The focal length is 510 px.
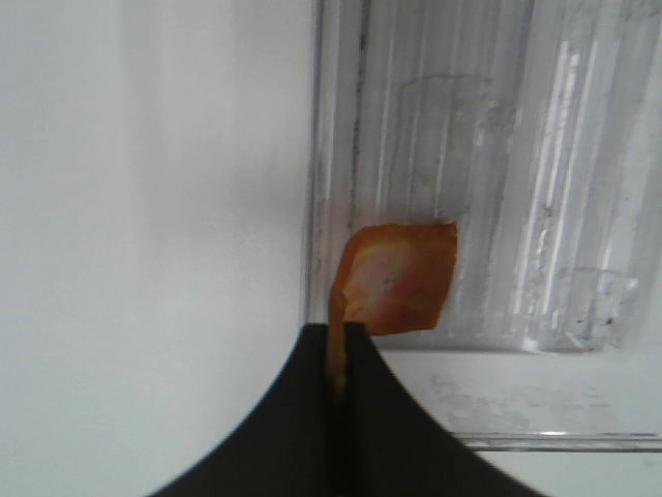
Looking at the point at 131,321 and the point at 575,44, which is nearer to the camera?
the point at 575,44

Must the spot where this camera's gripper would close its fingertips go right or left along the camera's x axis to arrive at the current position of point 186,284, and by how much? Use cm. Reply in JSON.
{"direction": "left", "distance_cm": 5.5}

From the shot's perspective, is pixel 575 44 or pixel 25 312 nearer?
pixel 575 44

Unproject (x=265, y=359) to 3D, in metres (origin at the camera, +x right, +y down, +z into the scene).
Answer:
(-0.026, 0.054, 0.207)

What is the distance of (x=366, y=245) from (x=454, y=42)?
0.252 ft

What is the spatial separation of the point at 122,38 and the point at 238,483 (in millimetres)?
155

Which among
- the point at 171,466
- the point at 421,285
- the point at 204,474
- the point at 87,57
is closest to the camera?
the point at 204,474

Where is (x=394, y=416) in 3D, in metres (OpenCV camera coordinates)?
(0.010, 0.029, 0.079)

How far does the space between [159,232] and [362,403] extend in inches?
5.13

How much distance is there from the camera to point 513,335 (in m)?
0.209

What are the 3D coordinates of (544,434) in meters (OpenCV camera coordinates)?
(0.071, 0.068, 0.169)

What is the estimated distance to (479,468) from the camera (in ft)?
0.212

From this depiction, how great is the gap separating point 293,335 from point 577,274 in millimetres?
115

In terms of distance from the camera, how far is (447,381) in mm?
214

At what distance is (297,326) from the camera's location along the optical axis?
0.668 feet

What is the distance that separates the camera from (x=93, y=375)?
0.205 meters

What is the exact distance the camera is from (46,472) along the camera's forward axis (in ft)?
0.710

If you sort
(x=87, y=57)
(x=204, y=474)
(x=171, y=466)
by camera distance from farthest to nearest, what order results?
1. (x=171, y=466)
2. (x=87, y=57)
3. (x=204, y=474)

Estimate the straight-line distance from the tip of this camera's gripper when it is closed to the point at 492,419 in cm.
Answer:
8.4

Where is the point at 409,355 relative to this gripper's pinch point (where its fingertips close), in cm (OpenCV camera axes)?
(3.3, 2.2, 8.9)

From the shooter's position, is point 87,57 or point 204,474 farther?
point 87,57

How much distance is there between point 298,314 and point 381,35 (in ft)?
0.353

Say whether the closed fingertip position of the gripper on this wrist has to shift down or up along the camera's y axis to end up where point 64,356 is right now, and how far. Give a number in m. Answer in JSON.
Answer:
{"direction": "down", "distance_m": 0.020}

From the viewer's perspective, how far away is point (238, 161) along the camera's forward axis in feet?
0.605

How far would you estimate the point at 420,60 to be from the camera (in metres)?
0.177

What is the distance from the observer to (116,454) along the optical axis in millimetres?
216

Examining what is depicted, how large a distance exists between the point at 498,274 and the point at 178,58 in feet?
0.467
